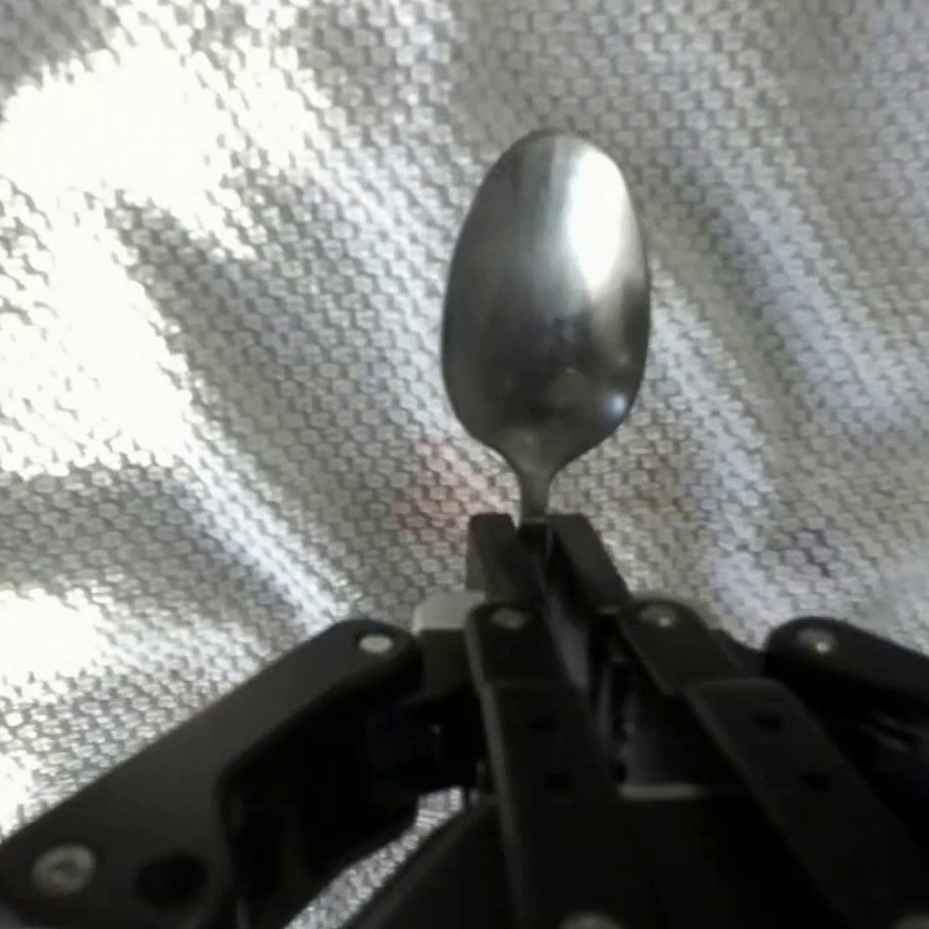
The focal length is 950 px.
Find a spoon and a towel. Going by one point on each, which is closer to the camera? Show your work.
Spoon: pixel (546, 292), depth ≈ 15.2 cm
Towel: pixel (306, 337), depth ≈ 19.6 cm
Compare the depths: 15.2 < 19.6
Closer to the camera: spoon
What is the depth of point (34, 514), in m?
0.20
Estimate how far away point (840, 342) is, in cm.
20.8
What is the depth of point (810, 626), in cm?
12.2
